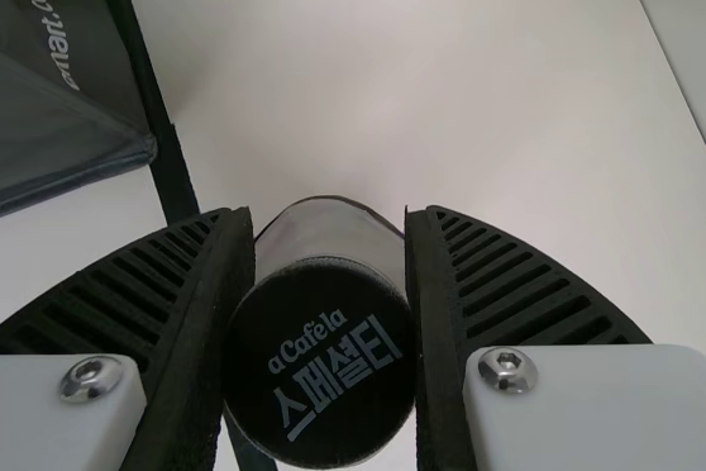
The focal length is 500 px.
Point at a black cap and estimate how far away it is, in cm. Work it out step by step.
Pixel: (318, 376)
Edge pixels: (318, 258), (318, 467)
Apparent size = 467 - 258 = 209 px
Real size ≈ 3.8 cm
Depth = focal length · real size / apparent size = 500 · 3.8 / 209 = 9.1 cm
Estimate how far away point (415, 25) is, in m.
0.31
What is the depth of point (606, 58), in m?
0.31
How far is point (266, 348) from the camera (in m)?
0.09
